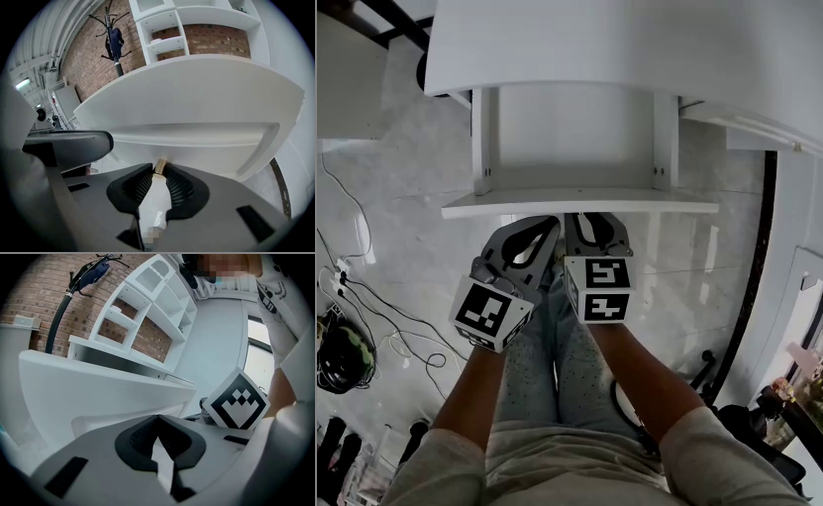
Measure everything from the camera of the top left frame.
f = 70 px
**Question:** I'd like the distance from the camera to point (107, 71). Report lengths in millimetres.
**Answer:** 821 millimetres.

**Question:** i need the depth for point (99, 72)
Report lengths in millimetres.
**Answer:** 848 millimetres.

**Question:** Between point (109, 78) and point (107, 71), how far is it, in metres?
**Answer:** 0.111 metres.

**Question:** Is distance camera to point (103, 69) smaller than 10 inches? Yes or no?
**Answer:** No.

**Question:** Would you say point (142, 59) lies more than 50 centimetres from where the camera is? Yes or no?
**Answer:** Yes.

